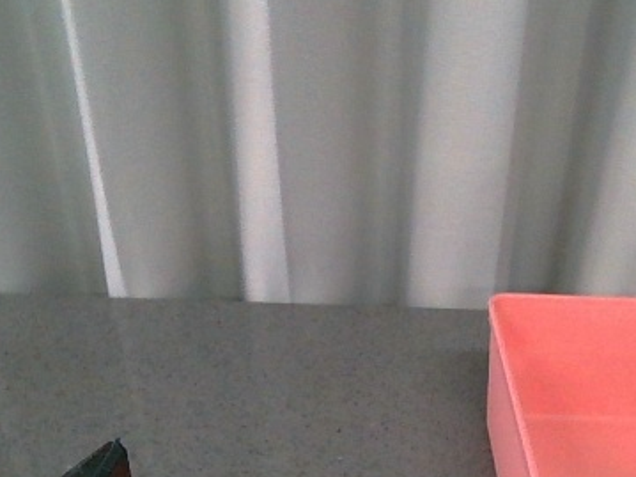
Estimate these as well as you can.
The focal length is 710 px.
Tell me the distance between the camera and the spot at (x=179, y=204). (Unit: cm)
69.9cm
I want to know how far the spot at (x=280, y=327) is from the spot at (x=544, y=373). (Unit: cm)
24.7cm
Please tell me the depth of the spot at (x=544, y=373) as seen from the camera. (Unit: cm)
51.2cm
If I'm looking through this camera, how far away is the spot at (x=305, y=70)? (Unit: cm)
59.7cm
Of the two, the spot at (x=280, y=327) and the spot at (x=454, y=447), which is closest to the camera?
the spot at (x=454, y=447)
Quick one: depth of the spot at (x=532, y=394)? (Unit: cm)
52.1cm
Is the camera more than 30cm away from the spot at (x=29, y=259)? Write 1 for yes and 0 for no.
1
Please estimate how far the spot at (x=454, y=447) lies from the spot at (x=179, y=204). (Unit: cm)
35.9cm
